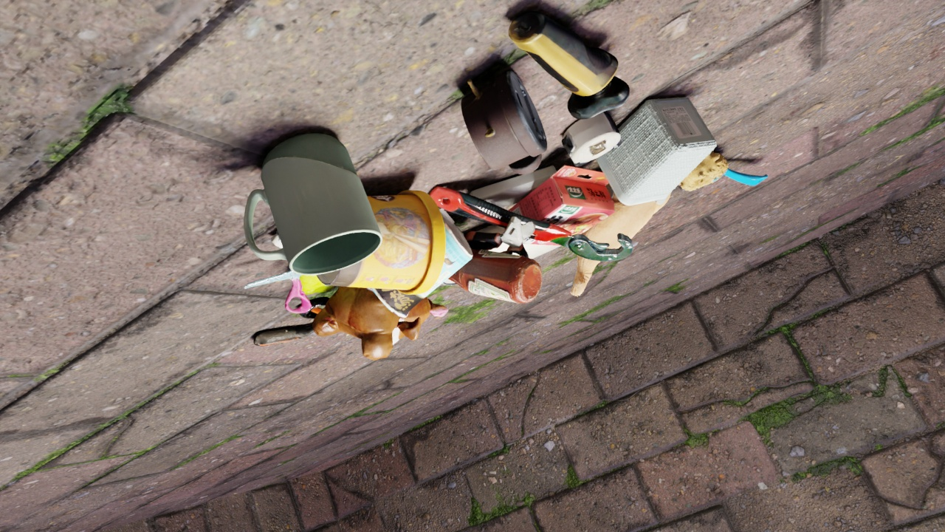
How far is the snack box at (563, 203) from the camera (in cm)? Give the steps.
Opposite edges: (514, 205), (614, 205)
Physical size parallel to the image plane ≈ 13.2 cm
Size in pixels = 614 - 514 = 100 px
Focal length ≈ 680 px
Distance from the camera = focal length * physical size / size in pixels = 680 * 13.2 / 100 = 89.8 cm
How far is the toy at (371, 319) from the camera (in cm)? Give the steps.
Opposite edges: (329, 299), (442, 316)
Physical size parallel to the image plane ≈ 16.4 cm
Size in pixels = sqrt((442 - 329)^2 + (316 - 299)^2) = 114 px
Distance from the camera = focal length * physical size / size in pixels = 680 * 16.4 / 114 = 97.8 cm
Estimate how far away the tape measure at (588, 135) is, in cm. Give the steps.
Opposite edges: (565, 149), (614, 123)
Physical size parallel to the image plane ≈ 6.6 cm
Size in pixels = sqrt((614 - 565)^2 + (149 - 123)^2) = 55 px
Distance from the camera = focal length * physical size / size in pixels = 680 * 6.6 / 55 = 81.6 cm
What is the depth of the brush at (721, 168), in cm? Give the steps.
Opposite edges: (680, 184), (767, 176)
Physical size parallel to the image plane ≈ 14.8 cm
Size in pixels = sqrt((767 - 680)^2 + (184 - 176)^2) = 87 px
Distance from the camera = focal length * physical size / size in pixels = 680 * 14.8 / 87 = 115.7 cm
